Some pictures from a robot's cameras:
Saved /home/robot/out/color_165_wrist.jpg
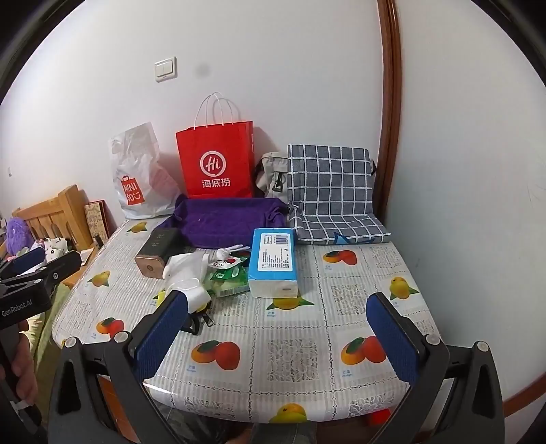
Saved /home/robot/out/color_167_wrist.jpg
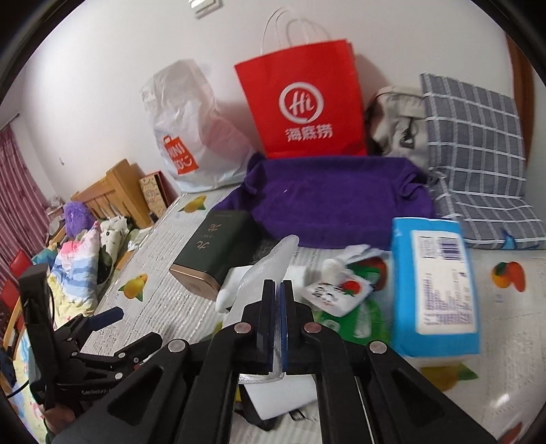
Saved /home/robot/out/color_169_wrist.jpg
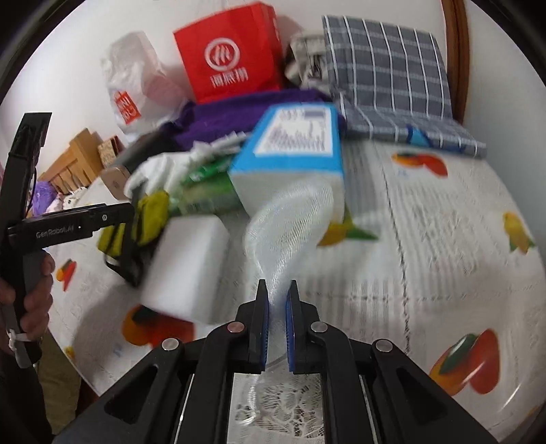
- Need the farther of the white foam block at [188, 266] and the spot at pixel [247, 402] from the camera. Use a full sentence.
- Comparing how far the white foam block at [188, 266] and the spot at pixel [247, 402] are from the camera, the farther is the white foam block at [188, 266].
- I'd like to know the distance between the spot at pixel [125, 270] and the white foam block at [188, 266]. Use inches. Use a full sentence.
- The distance from the spot at pixel [125, 270] to the white foam block at [188, 266] is 3.5 inches.
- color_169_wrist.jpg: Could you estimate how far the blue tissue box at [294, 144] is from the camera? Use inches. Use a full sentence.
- The blue tissue box at [294, 144] lies at roughly 6.6 inches from the camera.
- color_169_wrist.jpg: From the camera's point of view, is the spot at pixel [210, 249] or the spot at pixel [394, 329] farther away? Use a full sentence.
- As for the spot at pixel [394, 329] and the spot at pixel [210, 249], the farther away is the spot at pixel [210, 249].
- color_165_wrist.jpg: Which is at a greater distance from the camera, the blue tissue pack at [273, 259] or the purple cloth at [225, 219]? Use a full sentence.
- When the blue tissue pack at [273, 259] and the purple cloth at [225, 219] are compared by camera distance, the farther is the purple cloth.
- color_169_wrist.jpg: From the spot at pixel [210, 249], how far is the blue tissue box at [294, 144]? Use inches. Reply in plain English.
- Straight-line distance, the spot at pixel [210, 249] to the blue tissue box at [294, 144]: 4.3 inches.
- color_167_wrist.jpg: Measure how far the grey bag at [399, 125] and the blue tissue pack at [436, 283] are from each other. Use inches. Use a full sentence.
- The grey bag at [399, 125] and the blue tissue pack at [436, 283] are 12.8 inches apart.
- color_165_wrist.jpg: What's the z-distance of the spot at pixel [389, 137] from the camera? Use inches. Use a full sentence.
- The depth of the spot at pixel [389, 137] is 25.0 inches.
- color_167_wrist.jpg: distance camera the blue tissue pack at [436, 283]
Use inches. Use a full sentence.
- The blue tissue pack at [436, 283] sits 5.8 inches from the camera.
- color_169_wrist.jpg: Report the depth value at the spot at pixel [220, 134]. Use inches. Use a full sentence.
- The spot at pixel [220, 134] has a depth from the camera of 11.5 inches.
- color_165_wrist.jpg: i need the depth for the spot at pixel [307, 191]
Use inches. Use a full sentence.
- The depth of the spot at pixel [307, 191] is 23.3 inches.
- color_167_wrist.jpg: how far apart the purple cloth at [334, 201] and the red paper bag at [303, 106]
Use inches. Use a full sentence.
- The estimated distance from the red paper bag at [303, 106] to the purple cloth at [334, 201] is 7.7 inches.
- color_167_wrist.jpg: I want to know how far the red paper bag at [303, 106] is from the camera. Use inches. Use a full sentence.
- The red paper bag at [303, 106] lies at roughly 13.8 inches from the camera.
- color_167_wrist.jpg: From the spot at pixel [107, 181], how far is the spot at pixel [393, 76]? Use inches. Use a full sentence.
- The distance separating the spot at pixel [107, 181] and the spot at pixel [393, 76] is roughly 48.9 inches.
